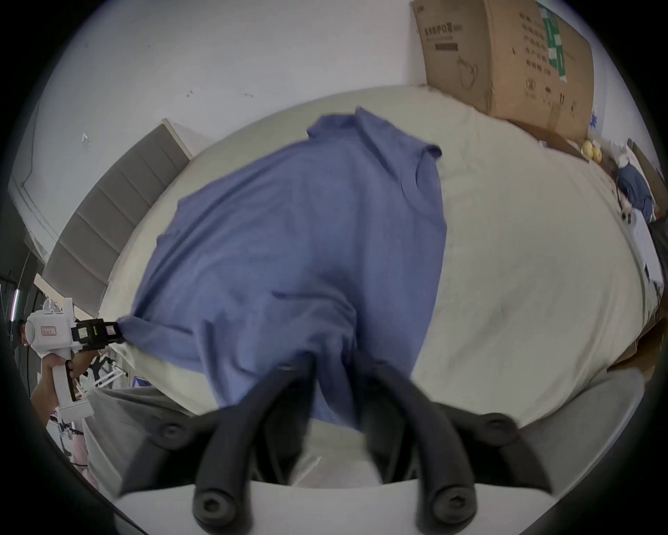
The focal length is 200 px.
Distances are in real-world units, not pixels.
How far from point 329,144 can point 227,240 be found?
0.232 meters

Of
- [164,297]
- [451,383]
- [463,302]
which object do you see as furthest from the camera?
[164,297]

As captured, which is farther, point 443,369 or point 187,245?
point 187,245

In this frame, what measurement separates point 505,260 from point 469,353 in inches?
3.96

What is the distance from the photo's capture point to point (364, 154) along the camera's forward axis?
0.848 feet

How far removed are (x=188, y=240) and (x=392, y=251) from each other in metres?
0.335

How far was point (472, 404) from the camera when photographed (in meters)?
0.101

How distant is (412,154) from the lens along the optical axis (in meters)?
0.232

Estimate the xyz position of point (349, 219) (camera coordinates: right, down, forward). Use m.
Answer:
(0.016, -0.053, 0.210)

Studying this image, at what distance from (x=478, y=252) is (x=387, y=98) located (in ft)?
2.163

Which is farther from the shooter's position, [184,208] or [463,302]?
[184,208]

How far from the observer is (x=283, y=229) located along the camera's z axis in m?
0.229

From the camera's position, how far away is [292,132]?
18.75 inches

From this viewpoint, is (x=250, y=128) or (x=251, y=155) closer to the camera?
(x=251, y=155)

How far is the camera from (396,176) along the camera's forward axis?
0.725 feet

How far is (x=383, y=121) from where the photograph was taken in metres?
0.287

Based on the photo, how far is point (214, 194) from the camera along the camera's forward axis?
35.1 cm

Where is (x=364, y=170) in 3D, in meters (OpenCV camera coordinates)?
(0.040, -0.129, 0.240)

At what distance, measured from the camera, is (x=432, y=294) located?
0.513 ft

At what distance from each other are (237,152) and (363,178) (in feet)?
1.796

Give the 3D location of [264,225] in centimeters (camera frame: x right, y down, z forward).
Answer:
(-9.0, -5.5, 24.2)

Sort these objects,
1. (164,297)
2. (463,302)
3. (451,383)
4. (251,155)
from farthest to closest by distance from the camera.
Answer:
(251,155) > (164,297) > (463,302) > (451,383)

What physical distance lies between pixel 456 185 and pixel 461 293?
15.4 cm
